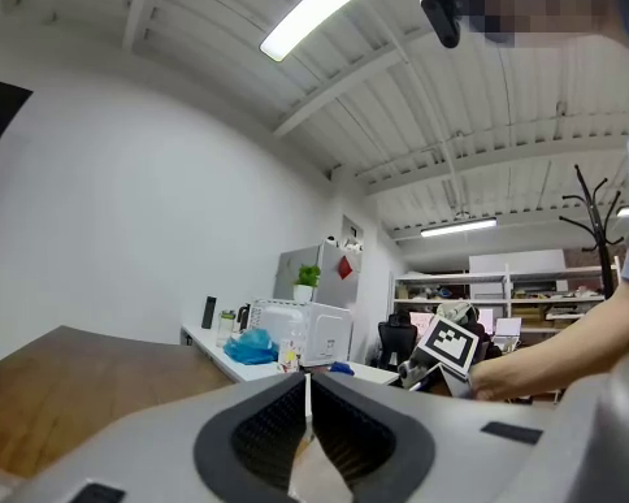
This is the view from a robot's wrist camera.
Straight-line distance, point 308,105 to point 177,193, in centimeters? About 127.5 cm.
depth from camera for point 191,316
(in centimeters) 109.2 cm.
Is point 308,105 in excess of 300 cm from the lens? Nope
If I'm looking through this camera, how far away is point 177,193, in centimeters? About 113.3 cm.
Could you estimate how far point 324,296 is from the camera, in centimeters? 132.4 cm or so.
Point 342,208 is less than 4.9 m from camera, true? Yep
